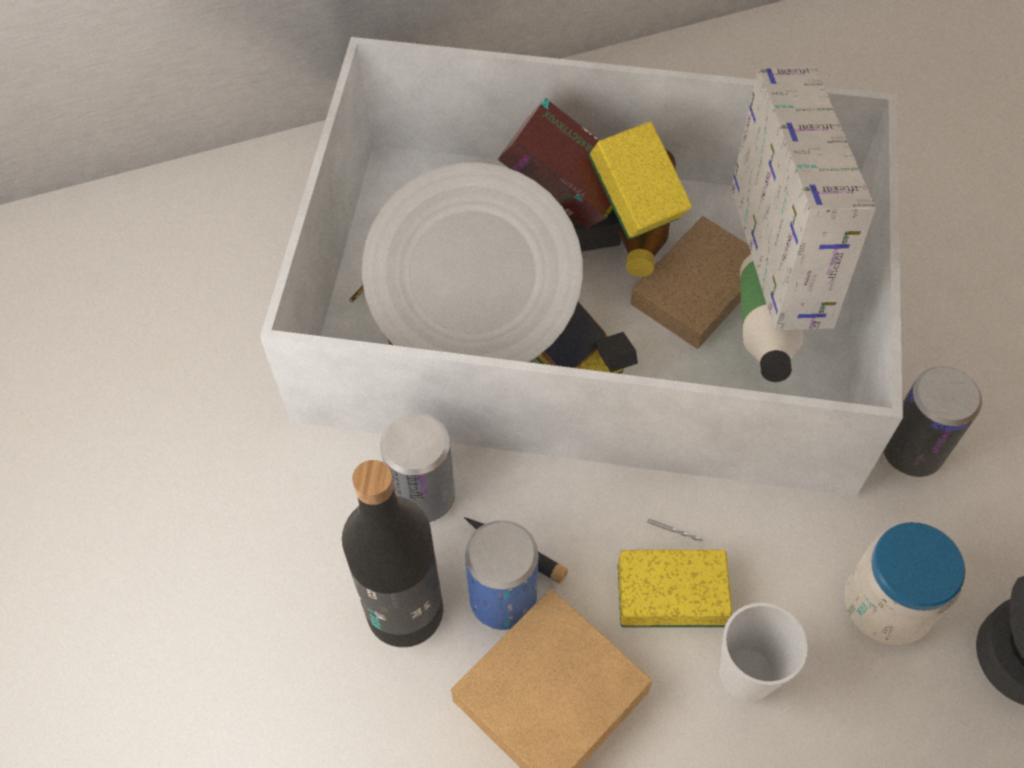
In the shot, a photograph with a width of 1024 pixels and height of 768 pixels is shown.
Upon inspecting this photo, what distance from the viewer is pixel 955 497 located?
1.216 meters

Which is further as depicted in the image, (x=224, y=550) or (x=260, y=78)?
(x=260, y=78)

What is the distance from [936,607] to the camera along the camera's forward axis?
1.053 metres

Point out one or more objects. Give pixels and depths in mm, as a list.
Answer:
- can (933, 420): 1127 mm

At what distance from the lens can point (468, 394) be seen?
3.783 ft

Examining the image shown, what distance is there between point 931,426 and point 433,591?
1.648ft

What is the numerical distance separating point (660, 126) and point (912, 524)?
1.768ft

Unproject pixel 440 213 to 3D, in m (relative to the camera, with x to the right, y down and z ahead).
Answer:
(-0.075, -0.179, 1.235)

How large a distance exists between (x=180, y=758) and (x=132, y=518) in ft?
0.834

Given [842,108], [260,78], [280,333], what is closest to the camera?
[280,333]

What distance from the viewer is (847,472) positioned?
1175 mm

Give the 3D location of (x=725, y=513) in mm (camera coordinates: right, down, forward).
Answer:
(219, 133, 1208)

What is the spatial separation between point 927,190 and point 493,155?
52.5 centimetres

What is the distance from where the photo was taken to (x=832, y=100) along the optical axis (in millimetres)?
1277

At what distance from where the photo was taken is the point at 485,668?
108.4cm

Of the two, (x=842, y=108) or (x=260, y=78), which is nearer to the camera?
(x=842, y=108)

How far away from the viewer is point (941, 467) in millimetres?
1233

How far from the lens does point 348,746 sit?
109.2cm
